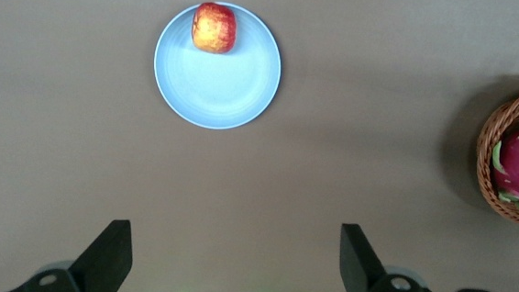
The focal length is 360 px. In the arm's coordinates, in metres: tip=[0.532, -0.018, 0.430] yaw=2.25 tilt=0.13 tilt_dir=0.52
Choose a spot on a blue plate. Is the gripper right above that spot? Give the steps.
Blue plate: pixel (217, 91)
Spot straight below the gripper: (257, 90)
Offset right in the image ≈ -0.066 m
Offset up in the image ≈ -0.001 m
Image right, in the arm's axes = (cos(yaw), sin(yaw)) = (cos(2.25), sin(2.25)) = (-0.628, 0.778)
Image up, in the arm's axes = (-sin(yaw), cos(yaw)) = (-0.778, -0.628)
Move = offset right · image right + offset up · image up = -0.066 · (-0.628, 0.778) + (-0.001) · (-0.778, -0.628) = (0.042, -0.051) m
Target = tip + move = (0.532, -0.018) + (0.042, -0.051) = (0.574, -0.069) m
Distance to move = √(0.042² + (-0.051)²) = 0.066 m
Lined up (within 0.02 m)? 0.066 ≥ 0.02, so no
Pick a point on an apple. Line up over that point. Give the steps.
Apple: pixel (214, 20)
Spot straight below the gripper: (257, 90)
Offset right in the image ≈ -0.059 m
Offset up in the image ≈ 0.112 m
Image right, in the arm's axes = (cos(yaw), sin(yaw)) = (cos(2.25), sin(2.25)) = (-0.628, 0.778)
Image up, in the arm's axes = (-sin(yaw), cos(yaw)) = (-0.778, -0.628)
Move = offset right · image right + offset up · image up = -0.059 · (-0.628, 0.778) + 0.112 · (-0.778, -0.628) = (-0.050, -0.116) m
Target = tip + move = (0.532, -0.018) + (-0.050, -0.116) = (0.482, -0.134) m
Distance to move = √((-0.050)² + (-0.116)²) = 0.126 m
Lined up already (within 0.02 m)? 0.126 ≥ 0.02, so no
